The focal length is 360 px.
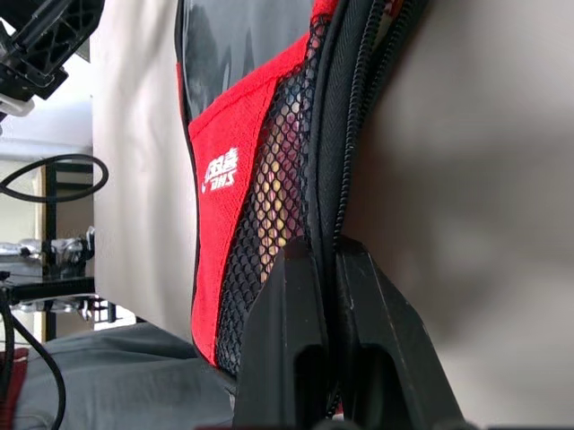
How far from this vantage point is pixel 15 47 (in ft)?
0.667

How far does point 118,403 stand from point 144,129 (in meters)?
0.528

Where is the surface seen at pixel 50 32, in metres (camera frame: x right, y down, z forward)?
(-0.136, -0.107, 0.205)

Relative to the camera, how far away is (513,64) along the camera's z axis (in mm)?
88

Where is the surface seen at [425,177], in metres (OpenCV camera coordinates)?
(0.043, -0.011, 0.107)

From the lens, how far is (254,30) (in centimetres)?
16.8

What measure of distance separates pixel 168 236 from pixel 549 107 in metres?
0.275

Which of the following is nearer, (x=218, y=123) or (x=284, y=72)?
(x=284, y=72)

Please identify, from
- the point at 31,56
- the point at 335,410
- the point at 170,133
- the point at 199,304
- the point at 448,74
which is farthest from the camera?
the point at 170,133

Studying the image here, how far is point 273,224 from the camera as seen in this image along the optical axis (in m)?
0.113

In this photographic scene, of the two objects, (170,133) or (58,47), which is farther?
(170,133)

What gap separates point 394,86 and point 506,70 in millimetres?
33

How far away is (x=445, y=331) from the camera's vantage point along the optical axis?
10.4 cm

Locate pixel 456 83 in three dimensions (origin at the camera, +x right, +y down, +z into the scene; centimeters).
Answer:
(4.8, -3.7, 9.8)

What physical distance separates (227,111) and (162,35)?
0.200m

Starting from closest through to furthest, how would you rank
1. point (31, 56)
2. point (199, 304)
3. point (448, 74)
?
point (448, 74) → point (199, 304) → point (31, 56)

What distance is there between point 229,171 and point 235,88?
3.5cm

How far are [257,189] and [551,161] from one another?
83 mm

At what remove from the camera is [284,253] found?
79 millimetres

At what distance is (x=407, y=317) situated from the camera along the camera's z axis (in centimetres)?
6.7

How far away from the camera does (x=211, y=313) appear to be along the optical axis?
5.53 inches

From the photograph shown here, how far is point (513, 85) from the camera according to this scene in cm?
8.9
